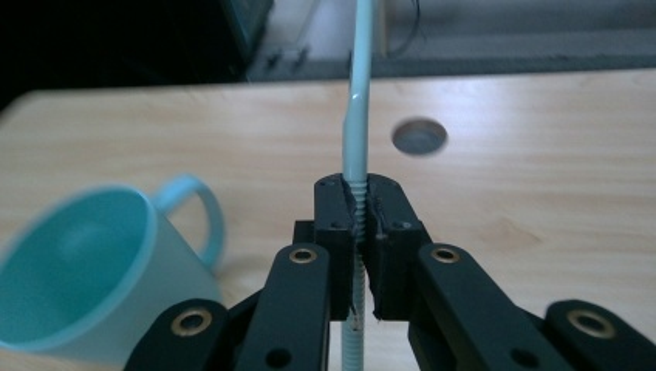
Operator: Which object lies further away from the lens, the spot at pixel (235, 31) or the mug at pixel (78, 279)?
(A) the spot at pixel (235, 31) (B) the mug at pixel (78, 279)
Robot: (A) the spot at pixel (235, 31)
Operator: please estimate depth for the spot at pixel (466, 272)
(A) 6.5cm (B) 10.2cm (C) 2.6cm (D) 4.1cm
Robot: (A) 6.5cm
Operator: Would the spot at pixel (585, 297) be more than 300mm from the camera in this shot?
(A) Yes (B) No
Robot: (B) No
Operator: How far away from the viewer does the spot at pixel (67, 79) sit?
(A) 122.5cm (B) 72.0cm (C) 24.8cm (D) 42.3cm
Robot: (A) 122.5cm
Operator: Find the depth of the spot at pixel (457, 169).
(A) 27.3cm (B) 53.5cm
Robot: (A) 27.3cm
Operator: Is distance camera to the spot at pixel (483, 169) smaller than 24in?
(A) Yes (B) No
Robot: (A) Yes
